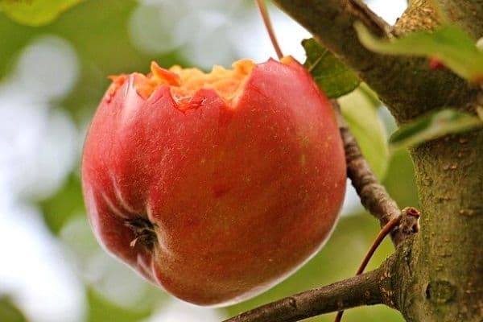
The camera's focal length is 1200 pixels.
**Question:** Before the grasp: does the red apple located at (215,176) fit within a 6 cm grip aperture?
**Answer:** No.

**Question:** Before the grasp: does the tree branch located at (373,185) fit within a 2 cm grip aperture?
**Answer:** Yes.

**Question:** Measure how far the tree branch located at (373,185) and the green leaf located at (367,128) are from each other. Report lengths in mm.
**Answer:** Approx. 77 mm.

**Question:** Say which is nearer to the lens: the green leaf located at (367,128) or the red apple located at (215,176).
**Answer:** The red apple.

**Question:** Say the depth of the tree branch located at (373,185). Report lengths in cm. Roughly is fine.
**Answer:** Approx. 38 cm.

